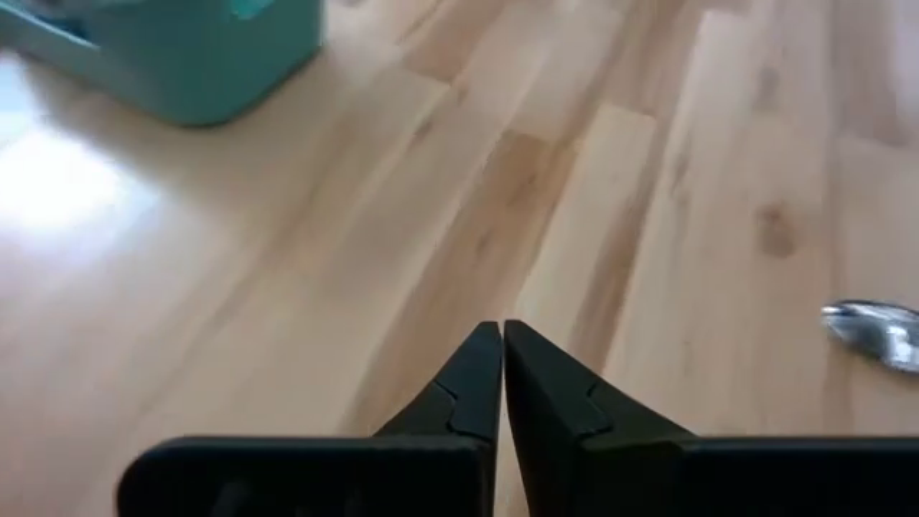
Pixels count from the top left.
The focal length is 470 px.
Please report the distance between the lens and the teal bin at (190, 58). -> Seen from the camera, the teal bin lies at a depth of 0.210 m.
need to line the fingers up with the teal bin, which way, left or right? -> With the gripper as reference, the teal bin sits to the left.
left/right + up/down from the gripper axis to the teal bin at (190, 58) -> Aligning the claw with the teal bin at (190, 58) in the end effector's frame takes 0.135 m left and 0.071 m up.
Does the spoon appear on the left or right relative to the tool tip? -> To line up with the spoon, the gripper must shift right.
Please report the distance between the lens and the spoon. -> The spoon lies at roughly 0.205 m from the camera.
